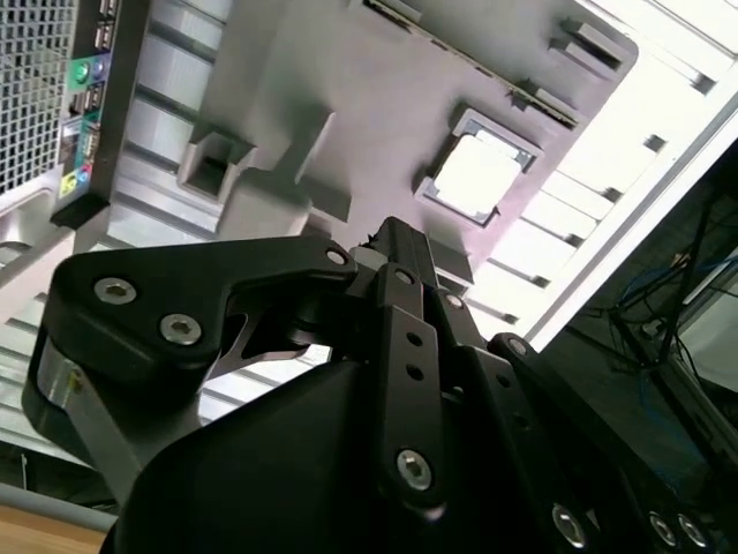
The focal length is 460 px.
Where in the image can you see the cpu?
[473, 176]

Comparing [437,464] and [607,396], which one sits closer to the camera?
[437,464]

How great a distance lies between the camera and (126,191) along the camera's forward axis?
12.67 inches

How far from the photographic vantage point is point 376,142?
0.291 metres

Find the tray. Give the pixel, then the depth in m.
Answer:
[347,81], 0.272 m

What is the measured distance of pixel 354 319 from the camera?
0.377ft

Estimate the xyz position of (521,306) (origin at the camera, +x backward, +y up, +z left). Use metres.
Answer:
(-0.361, -0.026, -0.122)

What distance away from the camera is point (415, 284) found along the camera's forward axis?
0.123 meters

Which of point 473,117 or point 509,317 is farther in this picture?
point 509,317

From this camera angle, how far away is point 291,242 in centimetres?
11.5

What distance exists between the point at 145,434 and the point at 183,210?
11.27 inches

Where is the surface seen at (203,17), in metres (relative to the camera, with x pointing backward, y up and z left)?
(-0.263, 0.148, 0.095)

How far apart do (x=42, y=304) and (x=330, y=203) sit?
0.890 feet

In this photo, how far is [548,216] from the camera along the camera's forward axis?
320mm

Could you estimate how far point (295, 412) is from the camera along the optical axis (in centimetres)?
7.4

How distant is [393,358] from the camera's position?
8.6cm

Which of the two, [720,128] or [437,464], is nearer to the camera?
[437,464]

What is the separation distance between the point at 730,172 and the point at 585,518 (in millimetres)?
1367
